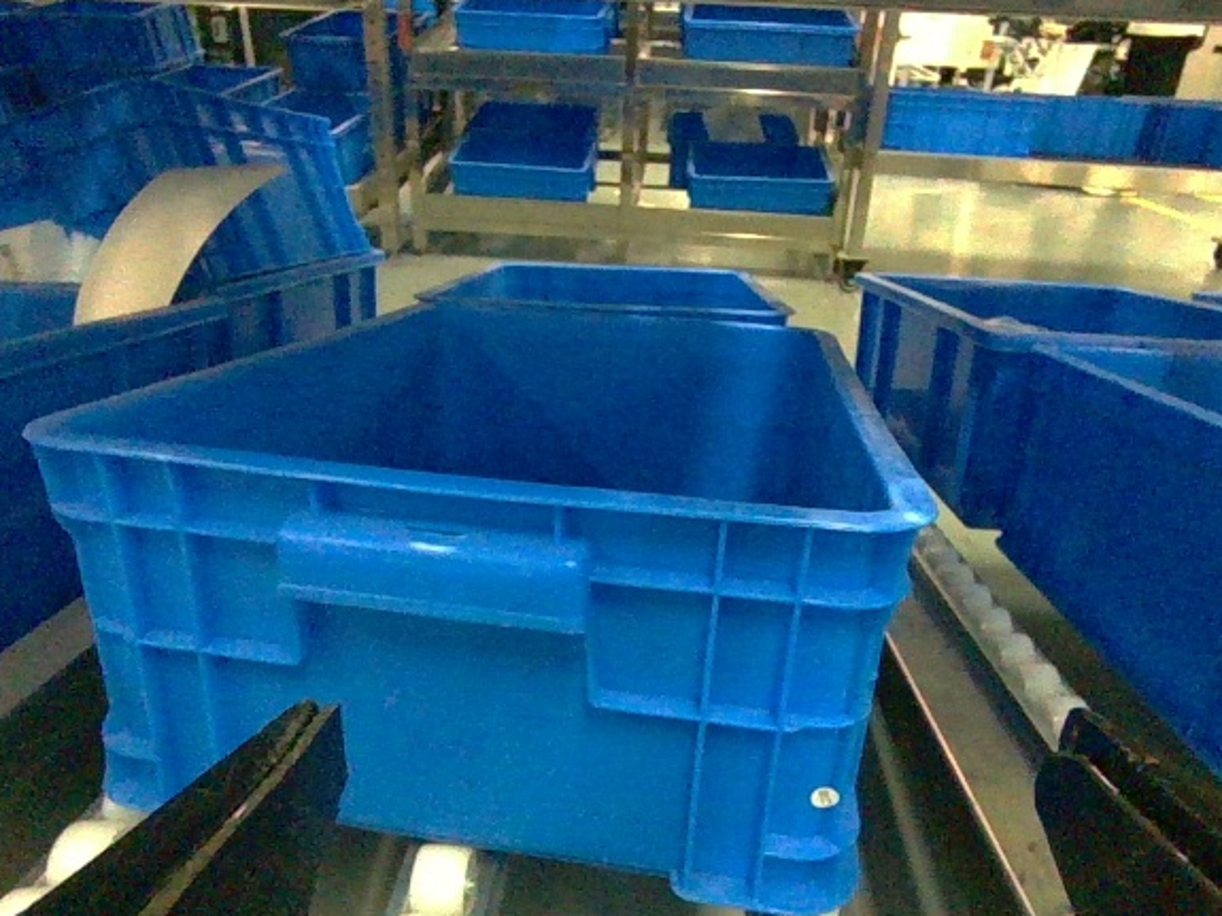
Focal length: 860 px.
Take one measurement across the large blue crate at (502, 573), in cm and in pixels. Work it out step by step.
Physical span: about 30.9 cm
Edge pixels: (51, 497), (881, 637)
Apparent span = sqrt((881 - 51)^2 + (637 - 497)^2) = 842 px
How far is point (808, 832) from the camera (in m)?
0.32
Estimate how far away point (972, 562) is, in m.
0.75
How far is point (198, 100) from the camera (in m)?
0.77
